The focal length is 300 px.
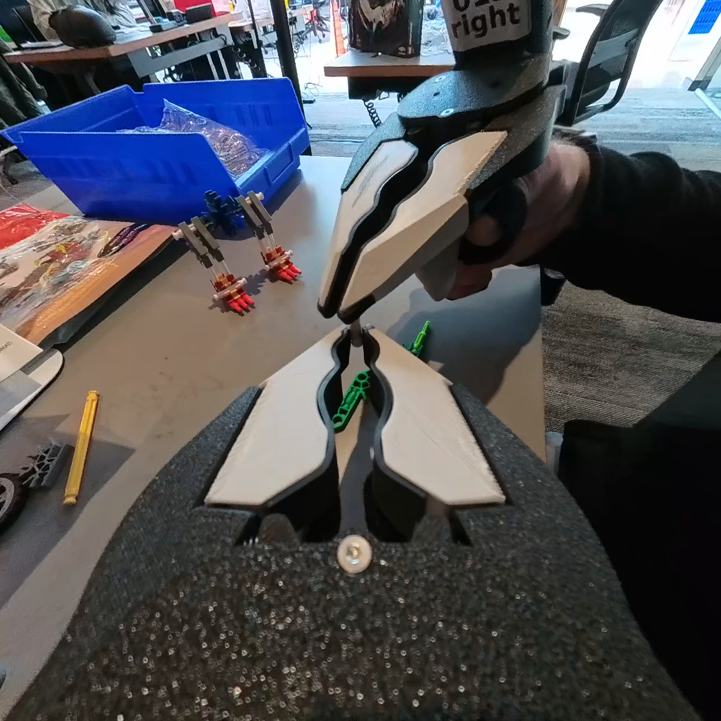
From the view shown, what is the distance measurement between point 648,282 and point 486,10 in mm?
208

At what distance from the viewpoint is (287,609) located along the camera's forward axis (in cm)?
4.5

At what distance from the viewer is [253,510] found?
6.2 centimetres

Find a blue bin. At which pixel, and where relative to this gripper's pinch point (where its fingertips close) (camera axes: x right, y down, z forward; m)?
(156, 168), offset (-0.226, -0.198, 0.183)

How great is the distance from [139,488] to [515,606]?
22.3 centimetres

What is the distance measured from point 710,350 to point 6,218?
186.2cm

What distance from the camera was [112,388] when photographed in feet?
0.792

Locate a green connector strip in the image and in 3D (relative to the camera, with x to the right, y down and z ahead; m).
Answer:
[351,398], at (-0.006, 0.027, 0.213)

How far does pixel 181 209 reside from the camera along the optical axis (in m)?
0.378

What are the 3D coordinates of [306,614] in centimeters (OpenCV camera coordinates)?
(-0.8, 3.7, 4.4)

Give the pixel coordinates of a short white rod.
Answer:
(356, 328)

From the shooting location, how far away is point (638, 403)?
3.183 ft

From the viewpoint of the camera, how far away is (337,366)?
10.4 centimetres

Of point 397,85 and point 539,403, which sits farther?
point 397,85

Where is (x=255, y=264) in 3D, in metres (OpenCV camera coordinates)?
(-0.115, -0.105, 0.330)

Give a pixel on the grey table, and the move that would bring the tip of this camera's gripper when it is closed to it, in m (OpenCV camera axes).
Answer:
(163, 351), offset (-0.170, 0.008, 0.110)

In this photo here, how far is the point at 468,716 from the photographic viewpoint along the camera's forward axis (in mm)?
36

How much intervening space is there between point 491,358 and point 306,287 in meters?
0.183

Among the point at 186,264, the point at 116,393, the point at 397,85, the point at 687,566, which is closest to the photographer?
the point at 687,566

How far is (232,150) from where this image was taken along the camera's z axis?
40.8cm

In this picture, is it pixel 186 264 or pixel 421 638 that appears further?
pixel 186 264
